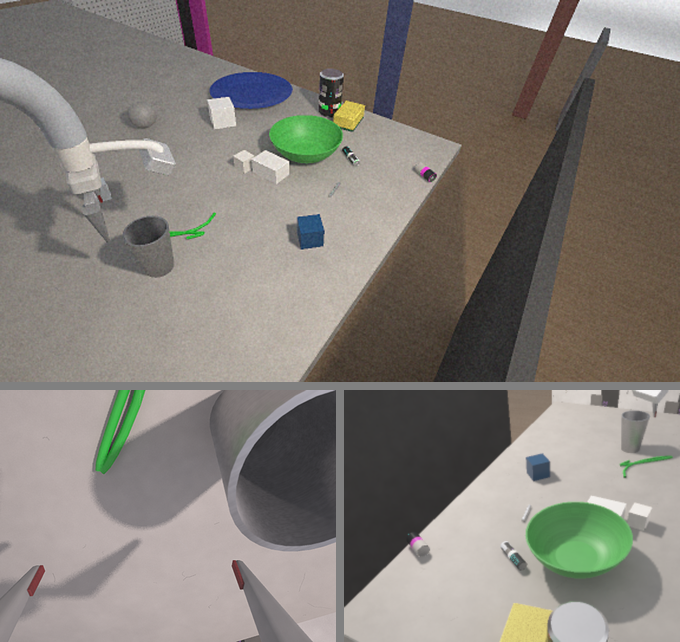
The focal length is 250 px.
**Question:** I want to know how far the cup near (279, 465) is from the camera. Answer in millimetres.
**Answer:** 149 millimeters, roughly.

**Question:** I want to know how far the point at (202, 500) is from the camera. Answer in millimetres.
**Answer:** 200 millimeters, roughly.

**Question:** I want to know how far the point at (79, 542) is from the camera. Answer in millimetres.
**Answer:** 218 millimeters, roughly.

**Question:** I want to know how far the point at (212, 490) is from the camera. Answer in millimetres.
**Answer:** 194 millimeters, roughly.

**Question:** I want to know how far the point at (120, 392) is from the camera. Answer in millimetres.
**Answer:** 147 millimeters, roughly.

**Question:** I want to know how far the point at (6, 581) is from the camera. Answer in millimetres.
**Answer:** 242 millimeters, roughly.

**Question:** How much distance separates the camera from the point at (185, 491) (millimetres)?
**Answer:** It's about 194 millimeters away.

